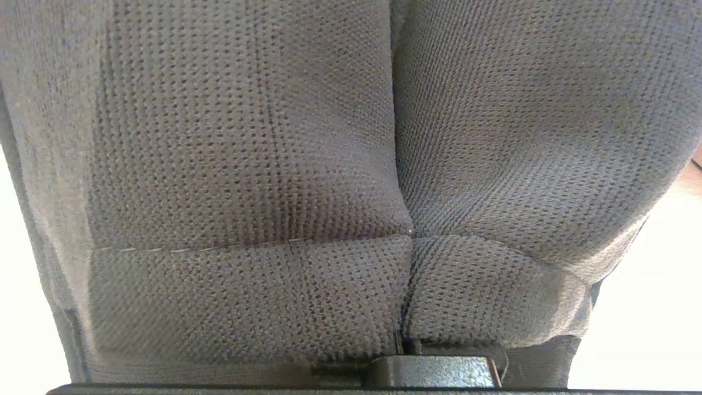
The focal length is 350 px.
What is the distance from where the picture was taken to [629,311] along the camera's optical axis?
0.833 m

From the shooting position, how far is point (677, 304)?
84.7 centimetres

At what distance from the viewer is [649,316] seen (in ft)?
2.705

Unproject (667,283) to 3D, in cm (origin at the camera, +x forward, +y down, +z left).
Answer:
(88.9, 21.9, -80.1)

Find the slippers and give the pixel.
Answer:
(351, 164)

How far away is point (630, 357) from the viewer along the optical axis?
0.752 m

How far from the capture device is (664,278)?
2.951 feet

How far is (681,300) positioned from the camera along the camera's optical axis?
2.812ft

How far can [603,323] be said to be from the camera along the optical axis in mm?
807

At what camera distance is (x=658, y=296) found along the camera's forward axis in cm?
86.3
